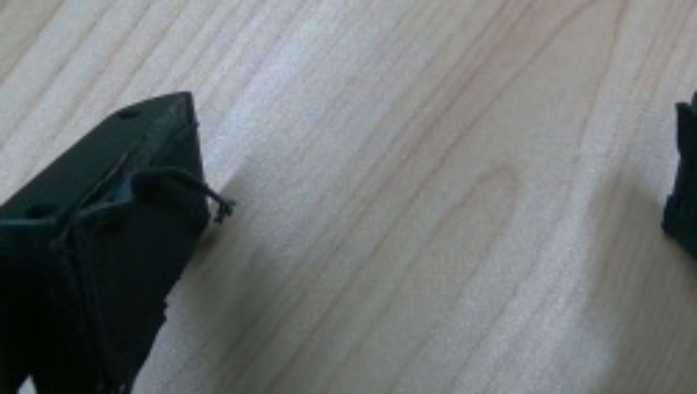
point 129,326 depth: 73 mm.
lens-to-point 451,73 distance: 110 mm.
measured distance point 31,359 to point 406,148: 63 mm.
